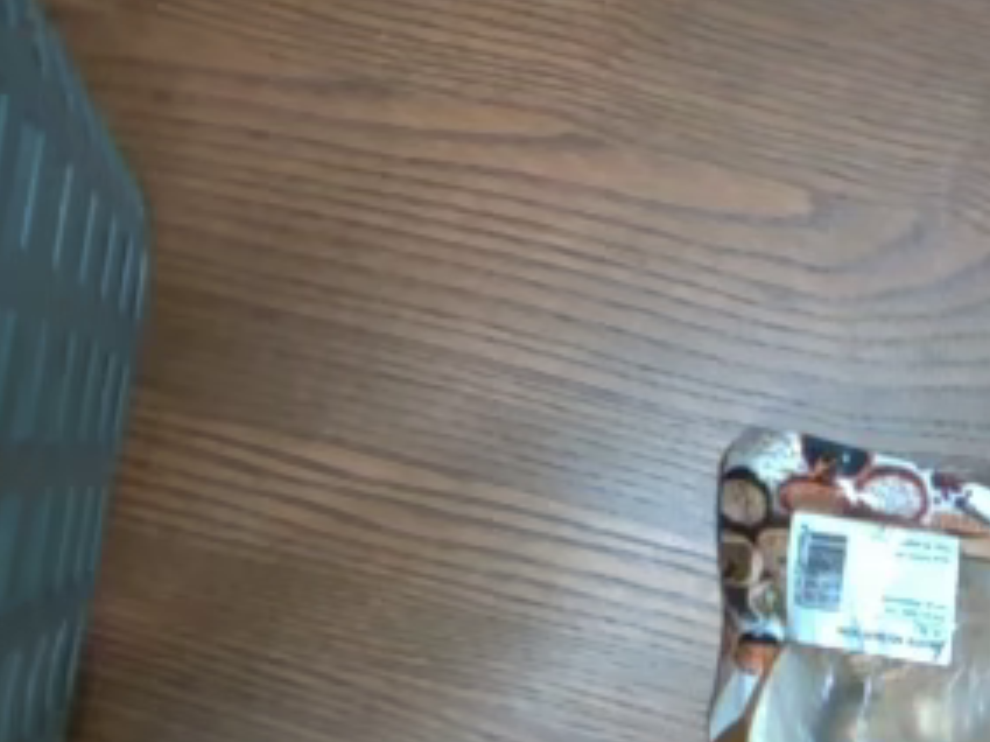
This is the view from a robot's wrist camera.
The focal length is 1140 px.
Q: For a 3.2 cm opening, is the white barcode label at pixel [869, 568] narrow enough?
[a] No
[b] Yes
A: [a] No
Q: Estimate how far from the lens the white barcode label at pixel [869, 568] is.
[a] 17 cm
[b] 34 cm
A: [b] 34 cm
